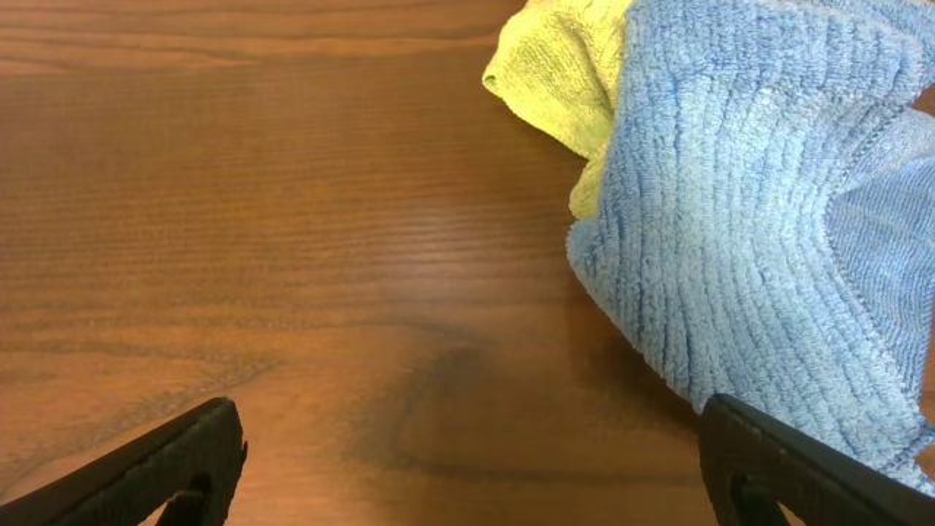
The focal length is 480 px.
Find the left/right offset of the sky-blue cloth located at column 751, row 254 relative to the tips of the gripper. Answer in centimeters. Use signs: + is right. +11.0
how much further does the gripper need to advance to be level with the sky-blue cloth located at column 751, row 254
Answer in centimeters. 9.5
